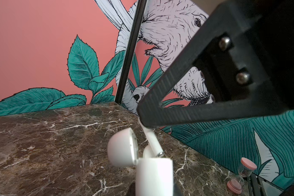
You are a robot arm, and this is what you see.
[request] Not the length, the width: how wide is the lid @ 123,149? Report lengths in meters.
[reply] 0.017
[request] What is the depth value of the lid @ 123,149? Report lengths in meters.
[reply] 0.078
